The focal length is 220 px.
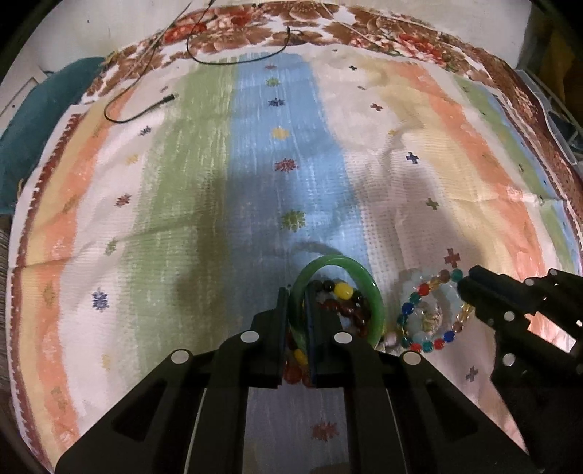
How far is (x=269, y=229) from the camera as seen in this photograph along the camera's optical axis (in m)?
0.180

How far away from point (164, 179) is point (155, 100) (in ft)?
0.649

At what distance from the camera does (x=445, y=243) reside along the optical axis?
17.5 centimetres

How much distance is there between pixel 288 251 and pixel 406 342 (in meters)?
0.118

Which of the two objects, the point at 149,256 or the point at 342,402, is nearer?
the point at 342,402

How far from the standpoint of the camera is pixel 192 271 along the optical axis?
0.163m

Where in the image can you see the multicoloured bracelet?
(425,289)

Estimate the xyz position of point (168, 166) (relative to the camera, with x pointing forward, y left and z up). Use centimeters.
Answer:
(20.6, 13.7, 8.0)

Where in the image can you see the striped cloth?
(255, 152)

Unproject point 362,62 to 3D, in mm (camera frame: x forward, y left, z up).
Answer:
(314, -129, 341)

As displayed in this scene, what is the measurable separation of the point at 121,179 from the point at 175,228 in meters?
0.123

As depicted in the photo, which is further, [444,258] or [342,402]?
[444,258]

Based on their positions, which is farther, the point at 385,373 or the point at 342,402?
the point at 342,402

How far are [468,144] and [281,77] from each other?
302 millimetres

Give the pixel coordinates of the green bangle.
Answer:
(375, 292)

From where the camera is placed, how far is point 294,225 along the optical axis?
182 mm

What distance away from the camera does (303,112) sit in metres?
0.240

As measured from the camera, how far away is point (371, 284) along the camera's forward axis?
0.146 metres

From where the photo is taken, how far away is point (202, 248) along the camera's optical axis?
171 mm

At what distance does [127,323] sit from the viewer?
13.9 centimetres
